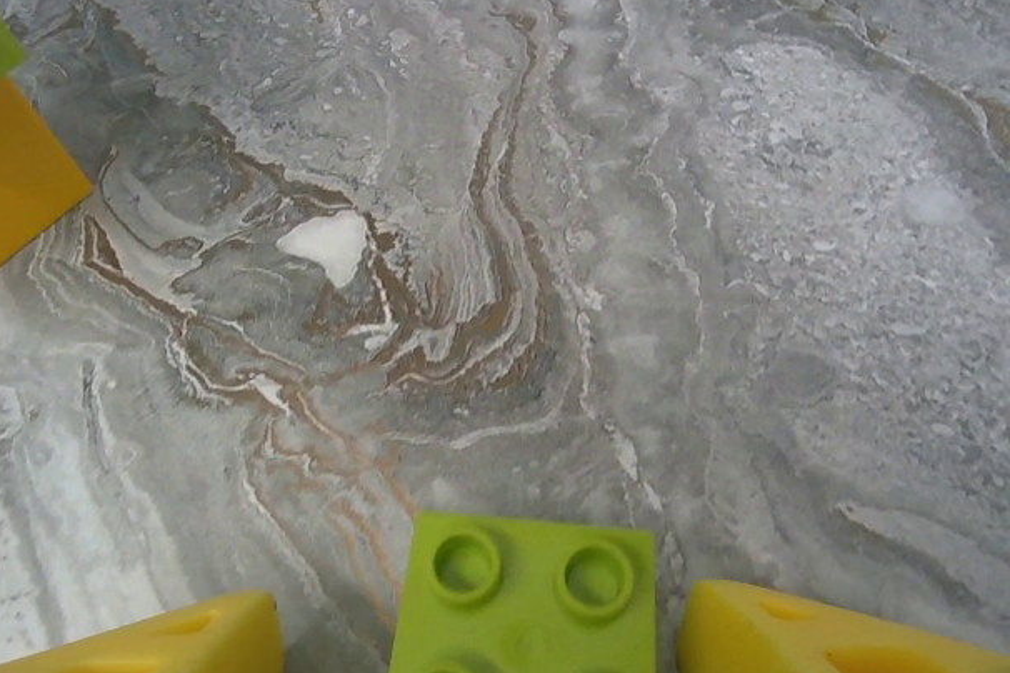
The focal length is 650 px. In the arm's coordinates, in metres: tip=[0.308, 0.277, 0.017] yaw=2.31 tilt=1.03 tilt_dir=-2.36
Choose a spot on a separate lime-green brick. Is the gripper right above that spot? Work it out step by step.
Separate lime-green brick: at (522, 653)
Going straight down, the gripper lands at: (486, 616)
Offset right in the picture ≈ 0.005 m
Offset up in the picture ≈ -0.008 m
Picture right, in the arm's axes = (cos(yaw), sin(yaw)) = (cos(2.31), sin(2.31)) = (-0.674, 0.739)
Picture up, in the arm's axes = (-sin(yaw), cos(yaw)) = (-0.739, -0.674)
Move = offset right × picture right + offset up × picture up = 0.005 × (-0.674, 0.739) + (-0.008) × (-0.739, -0.674) = (0.003, 0.009) m
Target = tip + move = (0.308, 0.277) + (0.003, 0.009) = (0.311, 0.286) m
Length of the move = √(0.003² + 0.009²) = 0.009 m
Lined up (within 0.02 m)? 0.009 < 0.02, so yes
